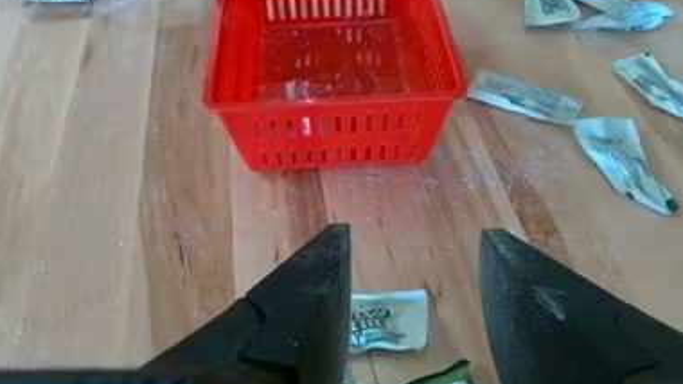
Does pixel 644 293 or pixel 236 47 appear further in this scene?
pixel 236 47

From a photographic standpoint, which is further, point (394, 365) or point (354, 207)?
point (354, 207)

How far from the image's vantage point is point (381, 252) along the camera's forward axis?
263 millimetres

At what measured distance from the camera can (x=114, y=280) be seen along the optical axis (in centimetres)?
25.9

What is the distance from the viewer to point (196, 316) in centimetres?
24.6

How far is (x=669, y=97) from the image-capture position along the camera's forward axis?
1.038 ft

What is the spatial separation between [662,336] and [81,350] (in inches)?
8.95

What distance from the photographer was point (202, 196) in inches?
11.30

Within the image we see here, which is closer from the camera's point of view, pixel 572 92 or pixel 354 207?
pixel 354 207

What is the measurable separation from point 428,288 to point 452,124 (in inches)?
4.04

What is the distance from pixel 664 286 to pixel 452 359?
10.0cm

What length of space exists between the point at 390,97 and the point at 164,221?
12.1 cm

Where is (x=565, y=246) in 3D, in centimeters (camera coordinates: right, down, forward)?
(10.1, 2.5, 26.0)

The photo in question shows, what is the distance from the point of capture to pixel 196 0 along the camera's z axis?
398 mm

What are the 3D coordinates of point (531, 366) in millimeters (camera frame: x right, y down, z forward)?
(27, 25, 82)

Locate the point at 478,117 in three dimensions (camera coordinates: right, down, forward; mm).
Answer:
(76, -41, 316)

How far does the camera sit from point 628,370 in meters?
0.059

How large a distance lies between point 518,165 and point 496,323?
211 mm

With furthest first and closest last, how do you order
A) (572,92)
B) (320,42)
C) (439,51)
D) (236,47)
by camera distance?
(320,42)
(572,92)
(236,47)
(439,51)

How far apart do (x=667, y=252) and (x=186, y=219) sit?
22.2cm

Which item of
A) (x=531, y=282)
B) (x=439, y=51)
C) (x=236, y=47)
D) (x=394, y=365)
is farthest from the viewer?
(x=236, y=47)

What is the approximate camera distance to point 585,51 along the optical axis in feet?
1.149

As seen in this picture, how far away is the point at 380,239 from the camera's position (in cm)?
26.7
